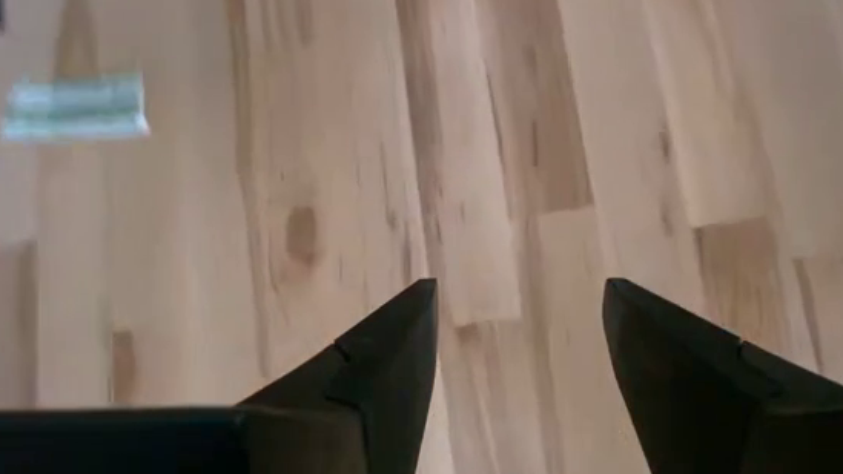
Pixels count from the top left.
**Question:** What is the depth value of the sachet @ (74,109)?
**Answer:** 28.8 cm

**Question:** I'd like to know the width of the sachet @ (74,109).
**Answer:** 3.6 cm

